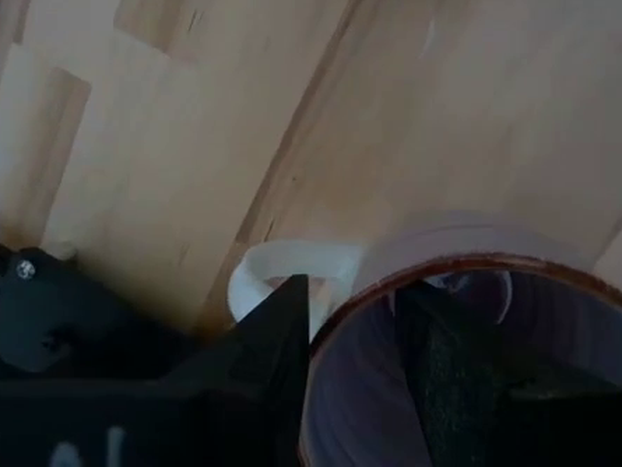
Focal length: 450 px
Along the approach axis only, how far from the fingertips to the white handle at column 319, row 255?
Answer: approximately 9 cm
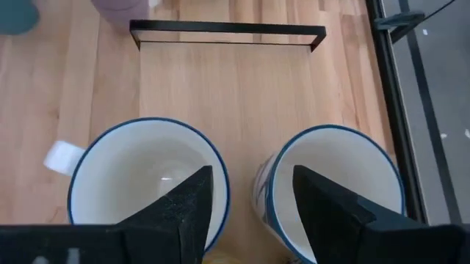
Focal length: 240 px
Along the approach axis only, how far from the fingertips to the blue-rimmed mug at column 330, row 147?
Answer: approximately 4 cm
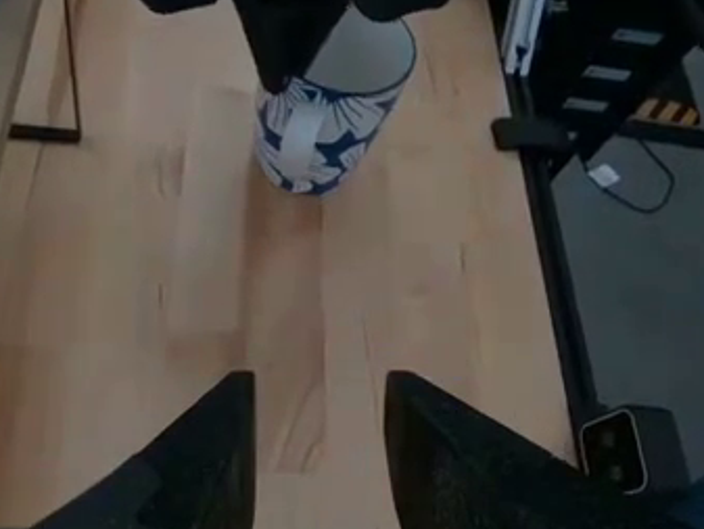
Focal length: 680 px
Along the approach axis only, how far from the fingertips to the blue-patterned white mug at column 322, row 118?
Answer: approximately 29 cm
